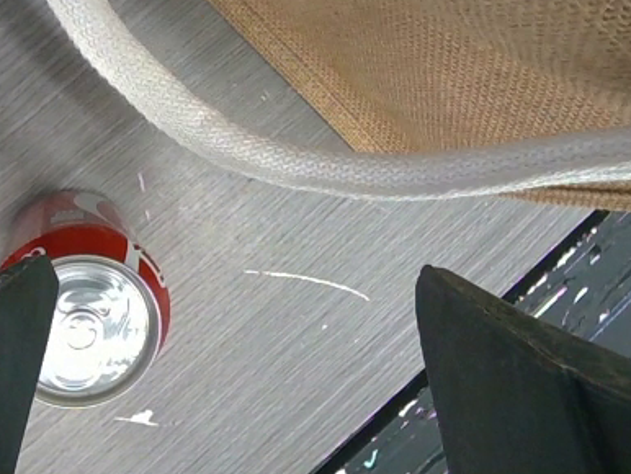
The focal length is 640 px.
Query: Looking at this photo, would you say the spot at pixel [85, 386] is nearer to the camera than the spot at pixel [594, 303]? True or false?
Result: true
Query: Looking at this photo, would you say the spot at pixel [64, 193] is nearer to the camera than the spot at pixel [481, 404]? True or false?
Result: false
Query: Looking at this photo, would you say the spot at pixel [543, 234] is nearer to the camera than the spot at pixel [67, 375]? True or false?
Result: false
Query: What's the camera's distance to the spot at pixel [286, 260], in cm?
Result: 35.7
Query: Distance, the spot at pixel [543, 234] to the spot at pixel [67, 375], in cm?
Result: 31.6
